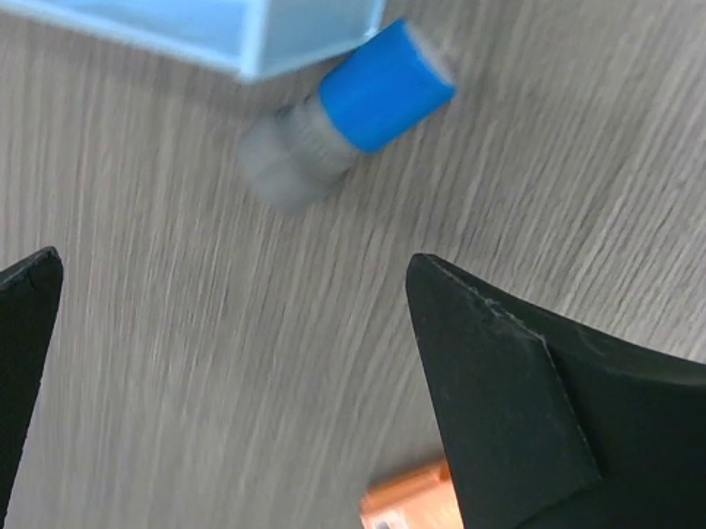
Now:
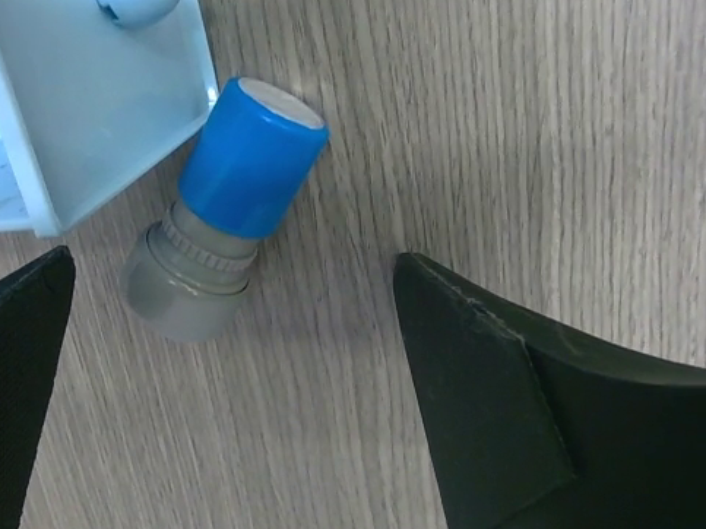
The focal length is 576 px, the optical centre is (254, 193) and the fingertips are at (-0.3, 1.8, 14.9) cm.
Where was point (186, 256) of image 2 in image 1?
[303, 142]
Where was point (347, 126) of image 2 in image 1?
[470, 95]
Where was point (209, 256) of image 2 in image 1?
[321, 148]
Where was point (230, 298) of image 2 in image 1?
[319, 185]
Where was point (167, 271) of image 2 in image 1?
[284, 147]
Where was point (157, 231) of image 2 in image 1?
[287, 114]
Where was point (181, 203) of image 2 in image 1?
[317, 101]
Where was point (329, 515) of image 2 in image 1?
[308, 390]
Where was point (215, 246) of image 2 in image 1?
[331, 143]
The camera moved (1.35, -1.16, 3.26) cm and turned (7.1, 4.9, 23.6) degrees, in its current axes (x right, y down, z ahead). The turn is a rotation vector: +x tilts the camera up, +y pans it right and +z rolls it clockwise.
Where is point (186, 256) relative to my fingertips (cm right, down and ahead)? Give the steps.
In image 1: (303, 142)
Lens distortion: small
Without the rotation = (303, 142) rotated by (-7.1, -4.9, -23.6) degrees = (245, 206)
Disparity in x = 245 - 186 = 59 px
Pixels from centre = 245 - 254 = -9 px
Depth = (focal length * move right - pixels from centre * move ahead) / disparity = (576 * 1.35 - (-9) * 3.26) / 59 = (777.6 - (-29.34)) / 59 = 806.94 / 59 = 13.7 cm
Right of the camera = (x - centre x) * depth / focal length = (186 - 254) * 13.7 / 576 = -1.6 cm
Down from the camera = (y - centre y) * depth / focal length = (256 - 193) * 13.7 / 576 = 1.5 cm
From the fingertips = (right, down, depth) - fingertips = (-1.6, 1.5, 13.7) - (-0.3, 1.8, 14.9) = (-1.3, -0.3, -1.2) cm
Would closing now pinch that exact spot? maybe
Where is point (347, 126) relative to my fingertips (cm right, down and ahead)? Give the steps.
In image 1: (470, 95)
Lens distortion: small
Without the rotation = (470, 95) rotated by (-7.1, -4.9, -23.6) degrees = (373, 102)
Disparity in x = 373 - 347 = 26 px
Pixels from centre = 373 - 254 = 119 px
Depth = (focal length * move right - pixels from centre * move ahead) / disparity = (576 * 1.35 - 119 * 3.26) / 26 = (777.6 - 387.94) / 26 = 389.66 / 26 = 15.0 cm
Right of the camera = (x - centre x) * depth / focal length = (347 - 254) * 15.0 / 576 = 2.4 cm
Down from the camera = (y - centre y) * depth / focal length = (126 - 193) * 15.0 / 576 = -1.7 cm
From the fingertips = (right, down, depth) - fingertips = (2.4, -1.7, 15.0) - (-0.3, 1.8, 14.9) = (2.7, -3.5, 0.1) cm
Would closing now pinch that exact spot? no
